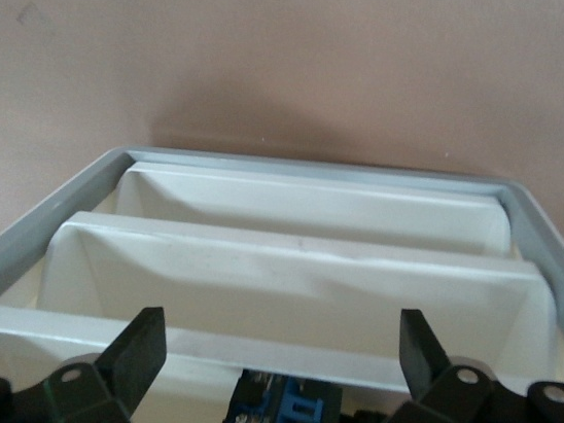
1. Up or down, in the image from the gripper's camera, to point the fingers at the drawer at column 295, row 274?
up
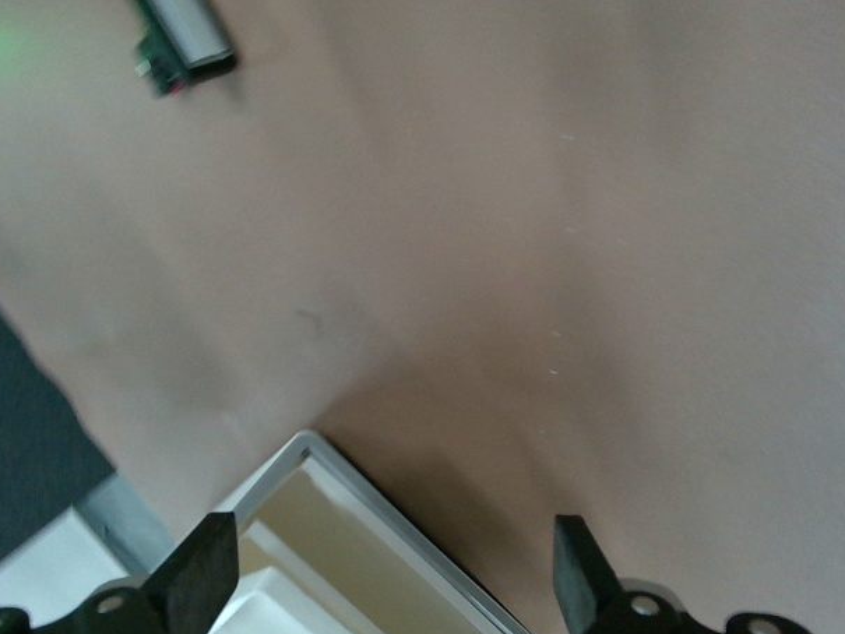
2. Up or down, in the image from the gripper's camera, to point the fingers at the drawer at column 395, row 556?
down
